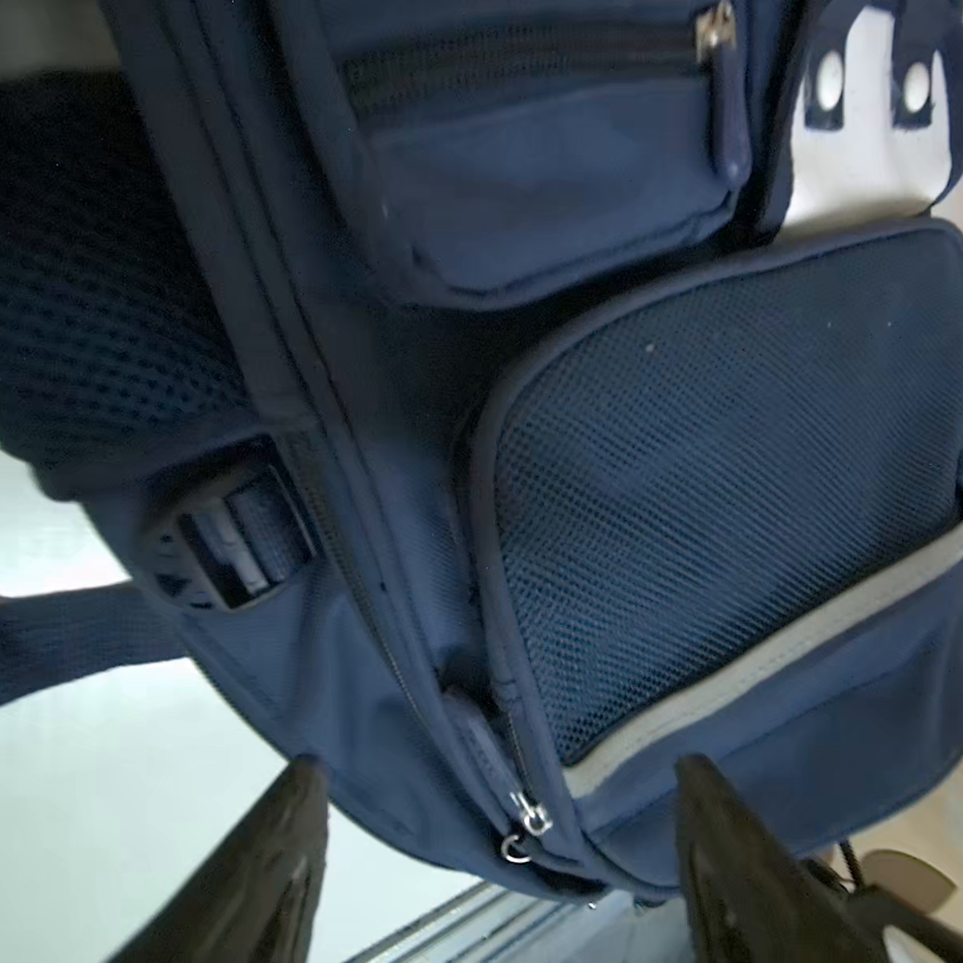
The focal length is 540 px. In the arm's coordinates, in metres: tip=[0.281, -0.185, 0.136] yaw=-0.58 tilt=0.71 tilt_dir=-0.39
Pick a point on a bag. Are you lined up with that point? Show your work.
Bag: pixel (535, 473)
Going straight down, the gripper lands at: (317, 600)
Error right in the image ≈ 0.038 m
Error up in the image ≈ 0.039 m
Image right, in the arm's axes = (cos(yaw), sin(yaw)) = (cos(-0.58), sin(-0.58)) = (0.836, -0.548)
Image up, in the arm's axes = (-sin(yaw), cos(yaw)) = (0.548, 0.836)
Move = error right × image right + error up × image up = 0.038 × (0.836, -0.548) + 0.039 × (0.548, 0.836) = (0.053, 0.012) m
Goal = tip + move = (0.281, -0.185) + (0.053, 0.012) = (0.334, -0.173) m
Distance to move = √(0.053² + 0.012²) = 0.054 m
Lined up (within 0.02 m)? 0.054 ≥ 0.02, so no
